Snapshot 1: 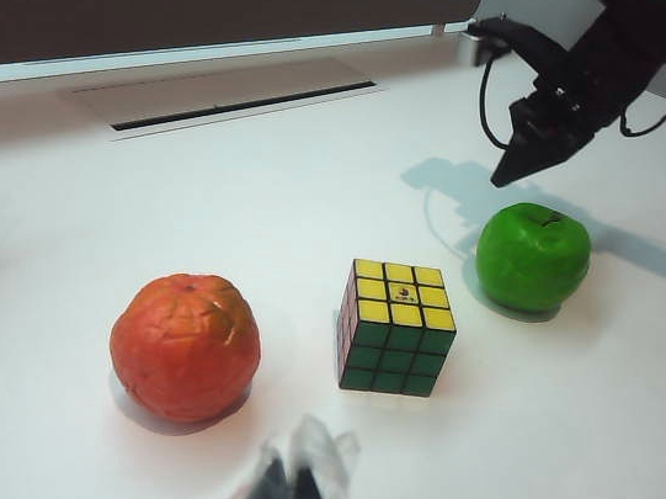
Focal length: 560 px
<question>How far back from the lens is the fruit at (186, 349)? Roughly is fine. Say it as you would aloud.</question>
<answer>Twenty-six centimetres</answer>
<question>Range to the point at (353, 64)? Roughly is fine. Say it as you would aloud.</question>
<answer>Eighty-two centimetres</answer>
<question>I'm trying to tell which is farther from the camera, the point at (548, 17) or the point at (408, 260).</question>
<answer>The point at (548, 17)</answer>
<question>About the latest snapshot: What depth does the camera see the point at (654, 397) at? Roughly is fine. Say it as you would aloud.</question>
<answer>Thirty-eight centimetres</answer>
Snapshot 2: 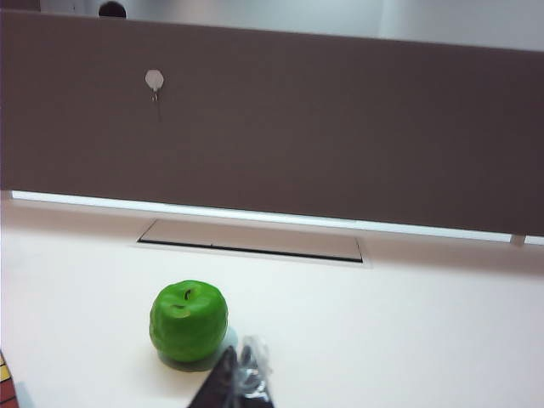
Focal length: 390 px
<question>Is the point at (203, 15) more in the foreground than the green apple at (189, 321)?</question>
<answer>No</answer>
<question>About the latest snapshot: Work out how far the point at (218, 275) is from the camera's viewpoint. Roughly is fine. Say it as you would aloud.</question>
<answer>Fifty-six centimetres</answer>
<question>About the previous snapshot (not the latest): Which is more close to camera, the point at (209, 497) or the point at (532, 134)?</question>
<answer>The point at (209, 497)</answer>
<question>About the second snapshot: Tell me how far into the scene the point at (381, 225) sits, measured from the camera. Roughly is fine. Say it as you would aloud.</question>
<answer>Seventy-five centimetres</answer>
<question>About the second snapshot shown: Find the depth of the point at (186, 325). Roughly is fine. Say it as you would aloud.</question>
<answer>Thirty-seven centimetres</answer>
